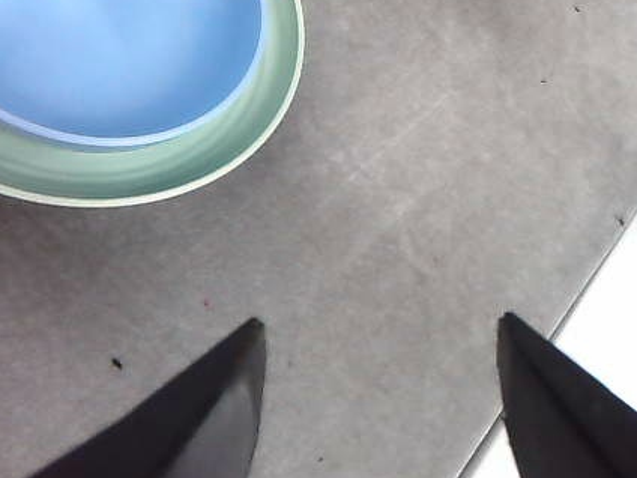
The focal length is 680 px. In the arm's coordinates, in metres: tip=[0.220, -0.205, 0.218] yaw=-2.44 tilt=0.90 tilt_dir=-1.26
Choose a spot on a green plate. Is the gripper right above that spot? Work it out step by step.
Green plate: pixel (9, 163)
Where the gripper would land: (184, 435)
Error right in the image: about -0.082 m
Error up in the image: about 0.086 m
Image right, in the arm's axes = (cos(yaw), sin(yaw)) = (cos(-2.44), sin(-2.44)) = (-0.764, -0.645)
Image up, in the arm's axes = (-sin(yaw), cos(yaw)) = (0.645, -0.764)
Move = error right * image right + error up * image up = -0.082 * (-0.764, -0.645) + 0.086 * (0.645, -0.764) = (0.118, -0.013) m
New position = tip + move = (0.220, -0.205) + (0.118, -0.013) = (0.338, -0.218) m
Length of the move = sqrt(0.118^2 + (-0.013)^2) = 0.119 m
Lined up (within 0.02 m)? 0.119 >= 0.02, so no
